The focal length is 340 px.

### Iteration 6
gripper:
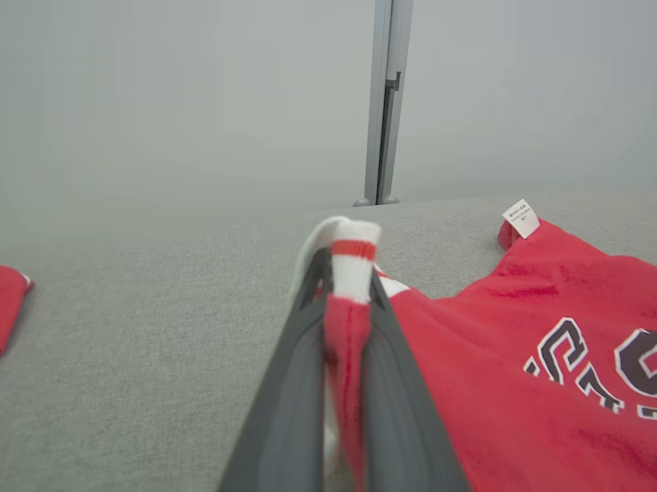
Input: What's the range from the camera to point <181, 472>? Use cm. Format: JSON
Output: {"answer_cm": 17.4}
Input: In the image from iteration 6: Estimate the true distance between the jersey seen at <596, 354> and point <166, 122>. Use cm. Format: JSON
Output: {"answer_cm": 67.2}

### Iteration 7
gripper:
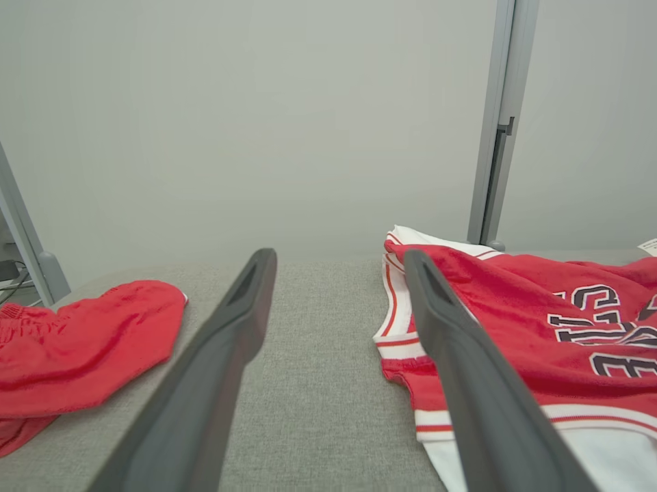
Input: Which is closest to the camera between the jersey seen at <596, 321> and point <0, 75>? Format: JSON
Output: {"answer": "jersey seen at <596, 321>"}
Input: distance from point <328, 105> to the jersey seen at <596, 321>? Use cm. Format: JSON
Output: {"answer_cm": 52.7}
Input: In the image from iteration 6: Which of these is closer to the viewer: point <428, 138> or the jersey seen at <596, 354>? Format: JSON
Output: {"answer": "jersey seen at <596, 354>"}
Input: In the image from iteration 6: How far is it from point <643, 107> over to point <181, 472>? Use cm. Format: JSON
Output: {"answer_cm": 110.7}
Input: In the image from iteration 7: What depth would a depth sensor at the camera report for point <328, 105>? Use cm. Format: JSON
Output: {"answer_cm": 61.6}
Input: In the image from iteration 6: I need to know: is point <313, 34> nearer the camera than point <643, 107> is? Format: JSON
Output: {"answer": true}
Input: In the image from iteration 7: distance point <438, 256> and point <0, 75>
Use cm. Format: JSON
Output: {"answer_cm": 86.6}
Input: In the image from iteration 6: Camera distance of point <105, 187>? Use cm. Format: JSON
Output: {"answer_cm": 64.2}
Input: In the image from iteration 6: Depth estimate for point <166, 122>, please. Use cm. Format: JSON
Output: {"answer_cm": 60.0}
